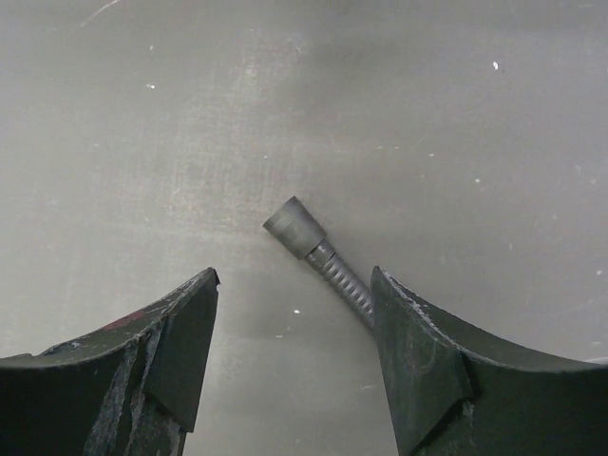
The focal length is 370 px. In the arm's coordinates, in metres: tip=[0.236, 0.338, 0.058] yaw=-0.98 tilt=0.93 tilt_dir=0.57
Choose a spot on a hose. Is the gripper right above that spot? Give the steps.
Hose: pixel (332, 267)
Spot straight below the gripper: (293, 274)
Gap right in the image ≈ 0.019 m
Gap up in the image ≈ 0.004 m
Image right, in the arm's axes = (cos(yaw), sin(yaw)) = (cos(-0.98), sin(-0.98)) = (0.557, -0.830)
Image up, in the arm's axes = (-sin(yaw), cos(yaw)) = (0.830, 0.557)
Move = gap right × image right + gap up × image up = 0.019 × (0.557, -0.830) + 0.004 × (0.830, 0.557) = (0.014, -0.014) m
New position = tip + move = (0.236, 0.338) + (0.014, -0.014) = (0.250, 0.324) m
Length of the move = √(0.014² + (-0.014)²) = 0.01980 m
Lined up (within 0.02 m)? 0.01980 < 0.02, so yes
